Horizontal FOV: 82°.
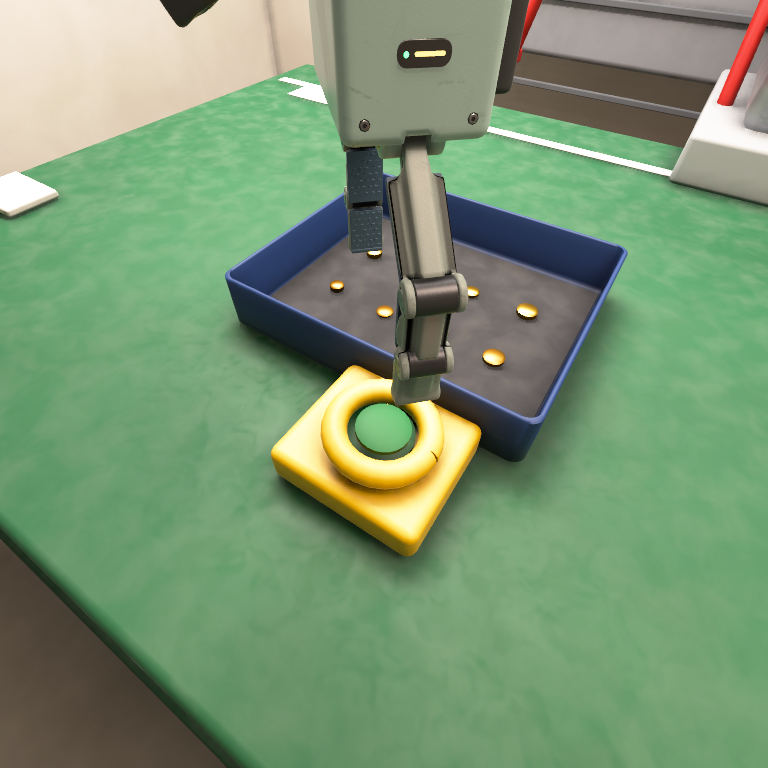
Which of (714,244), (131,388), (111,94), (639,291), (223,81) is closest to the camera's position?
(131,388)

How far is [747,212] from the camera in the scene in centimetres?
78.3

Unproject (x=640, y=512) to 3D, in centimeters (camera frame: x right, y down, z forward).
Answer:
(24.5, 12.3, 41.7)

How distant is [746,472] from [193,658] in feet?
1.78

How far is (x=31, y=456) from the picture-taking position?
1.467ft

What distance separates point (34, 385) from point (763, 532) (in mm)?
777

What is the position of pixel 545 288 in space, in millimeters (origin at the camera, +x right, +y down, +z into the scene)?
(229, -136, 621)

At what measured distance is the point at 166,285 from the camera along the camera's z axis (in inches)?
24.75

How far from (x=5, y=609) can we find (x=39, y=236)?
2.866 ft

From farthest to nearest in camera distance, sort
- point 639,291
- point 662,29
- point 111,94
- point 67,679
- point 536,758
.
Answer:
point 111,94, point 662,29, point 67,679, point 639,291, point 536,758

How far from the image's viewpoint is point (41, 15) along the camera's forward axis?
143.0cm

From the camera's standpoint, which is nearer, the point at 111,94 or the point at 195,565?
the point at 195,565

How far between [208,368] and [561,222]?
621mm

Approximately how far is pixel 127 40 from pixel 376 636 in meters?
2.22

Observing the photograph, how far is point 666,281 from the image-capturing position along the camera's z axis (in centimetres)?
64.9

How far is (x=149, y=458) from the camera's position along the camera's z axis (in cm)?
44.7

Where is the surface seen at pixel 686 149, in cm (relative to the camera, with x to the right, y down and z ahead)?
(55.5, -43.0, 80.1)

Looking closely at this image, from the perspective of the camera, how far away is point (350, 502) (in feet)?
1.23

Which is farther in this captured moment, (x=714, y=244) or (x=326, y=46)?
(x=714, y=244)

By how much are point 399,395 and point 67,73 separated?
2062 mm

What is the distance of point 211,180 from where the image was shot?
0.83m

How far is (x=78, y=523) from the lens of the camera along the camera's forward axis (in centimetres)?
40.3

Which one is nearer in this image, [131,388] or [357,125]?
[357,125]
